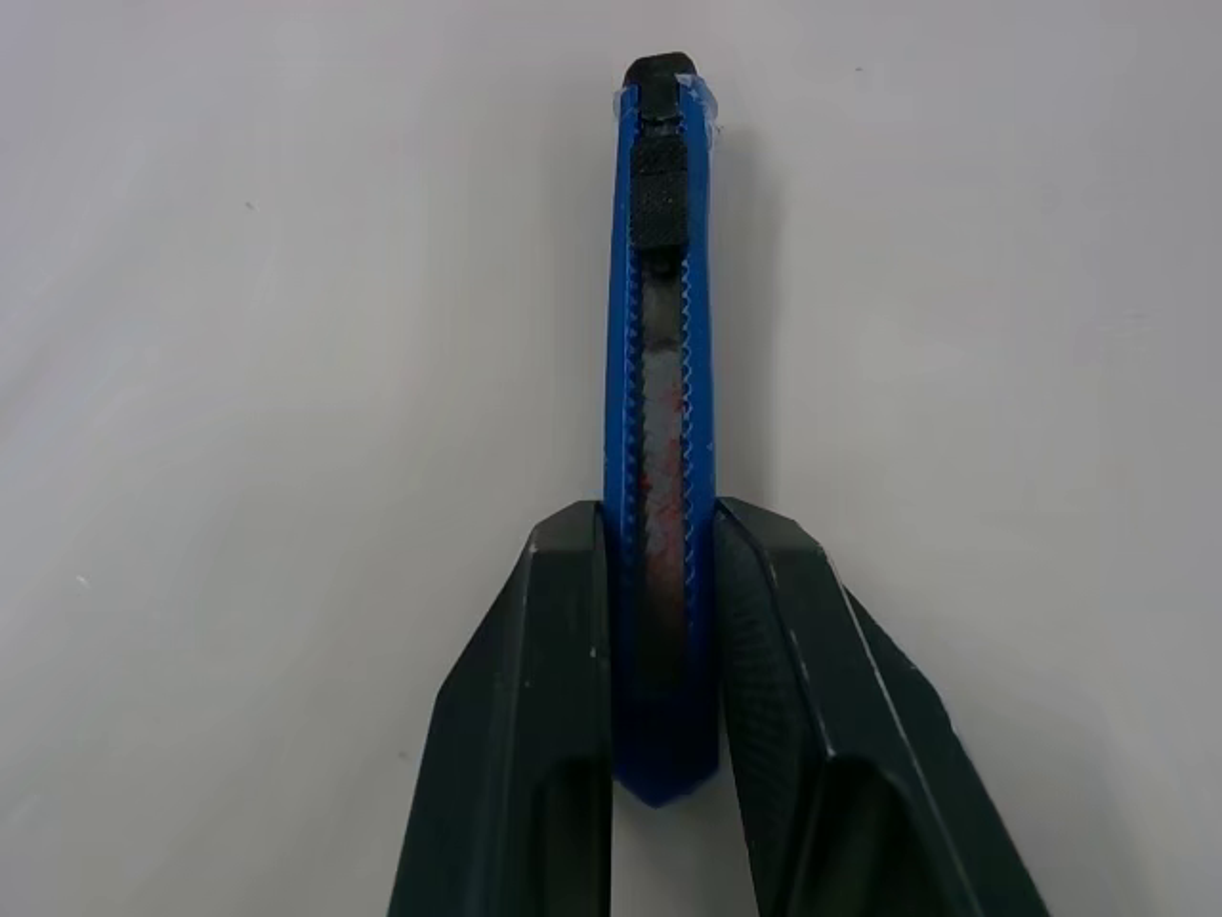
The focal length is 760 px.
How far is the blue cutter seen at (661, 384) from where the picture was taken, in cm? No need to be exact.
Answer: The camera is 10 cm from the blue cutter seen at (661, 384).
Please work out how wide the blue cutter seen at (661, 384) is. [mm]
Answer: It measures about 13 mm.
